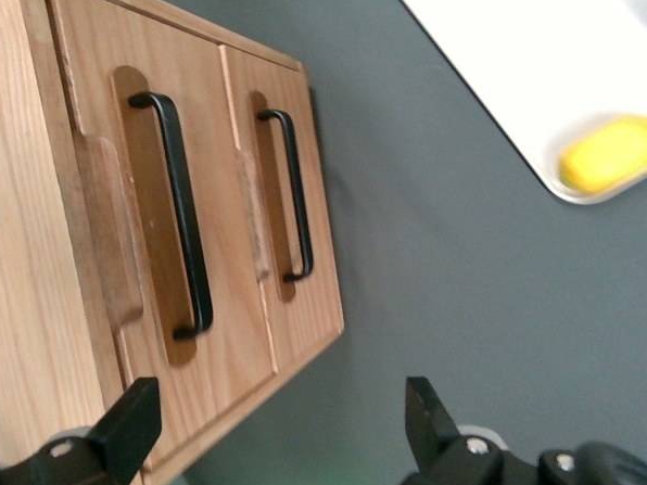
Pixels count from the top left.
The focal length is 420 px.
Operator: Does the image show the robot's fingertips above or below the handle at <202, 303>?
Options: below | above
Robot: below
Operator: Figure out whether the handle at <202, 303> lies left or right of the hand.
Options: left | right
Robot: left
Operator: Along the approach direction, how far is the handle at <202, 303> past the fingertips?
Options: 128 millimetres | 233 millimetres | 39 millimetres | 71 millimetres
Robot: 128 millimetres
